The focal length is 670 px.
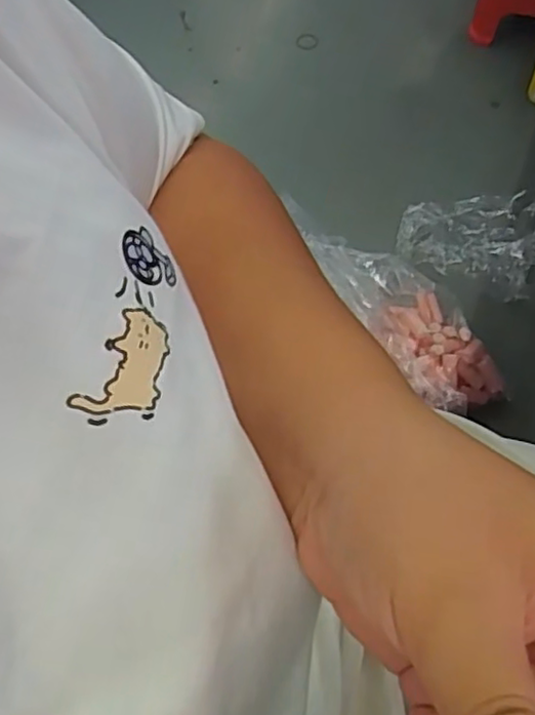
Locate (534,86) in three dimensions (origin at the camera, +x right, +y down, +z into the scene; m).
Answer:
(0.519, -0.526, 1.237)

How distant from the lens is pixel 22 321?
0.562ft

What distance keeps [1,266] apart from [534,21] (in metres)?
1.395

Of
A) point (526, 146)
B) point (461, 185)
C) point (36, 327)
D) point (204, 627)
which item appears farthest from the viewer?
point (461, 185)

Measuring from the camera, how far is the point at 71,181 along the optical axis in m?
0.185

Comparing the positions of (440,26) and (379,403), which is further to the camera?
(440,26)

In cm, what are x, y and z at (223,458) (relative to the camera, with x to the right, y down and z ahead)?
(-1.3, 3.0, 21.0)

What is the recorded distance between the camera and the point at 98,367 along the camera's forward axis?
18.2 cm

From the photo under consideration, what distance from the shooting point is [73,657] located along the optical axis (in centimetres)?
17.6

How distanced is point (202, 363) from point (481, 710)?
0.397 ft

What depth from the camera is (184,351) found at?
0.209 m

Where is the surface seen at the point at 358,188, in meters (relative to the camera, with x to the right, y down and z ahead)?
(0.253, -0.474, 1.830)

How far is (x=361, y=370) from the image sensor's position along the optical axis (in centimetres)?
23.6

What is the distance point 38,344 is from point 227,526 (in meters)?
0.077

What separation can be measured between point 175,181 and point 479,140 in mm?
1336

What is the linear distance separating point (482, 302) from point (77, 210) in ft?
3.250

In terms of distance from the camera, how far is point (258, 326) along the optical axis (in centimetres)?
26.7

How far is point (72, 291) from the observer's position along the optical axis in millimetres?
180

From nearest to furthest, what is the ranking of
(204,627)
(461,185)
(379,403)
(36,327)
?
1. (36,327)
2. (204,627)
3. (379,403)
4. (461,185)

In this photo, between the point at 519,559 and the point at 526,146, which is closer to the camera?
the point at 519,559

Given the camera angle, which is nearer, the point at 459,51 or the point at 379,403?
the point at 379,403

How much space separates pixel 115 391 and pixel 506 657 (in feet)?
0.386

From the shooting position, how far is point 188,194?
1.043ft
